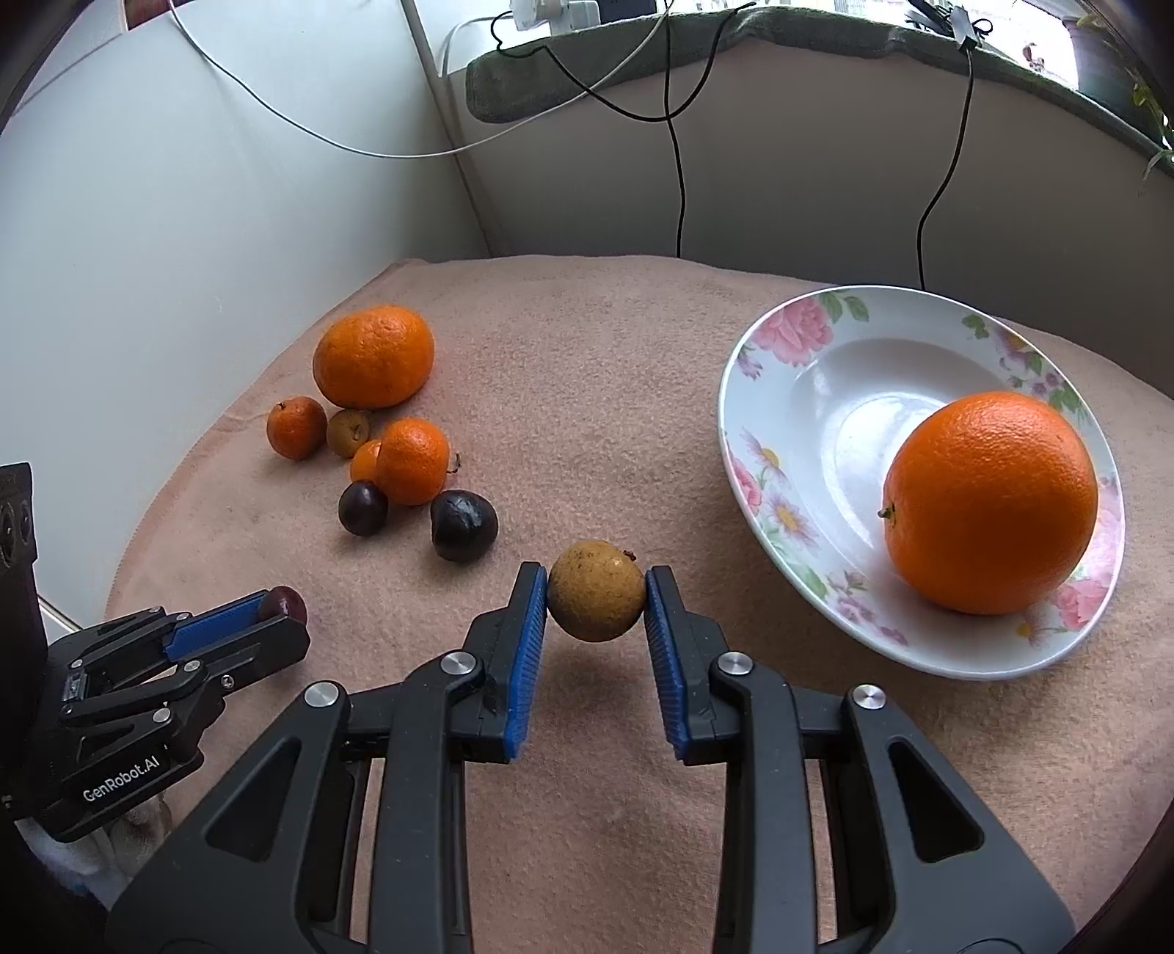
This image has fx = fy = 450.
- how wide the round brown-yellow fruit seen at (596, 584) is?
- 25 mm
- The flowered plate or the round brown-yellow fruit seen at (596, 584), which one's closer?
- the round brown-yellow fruit
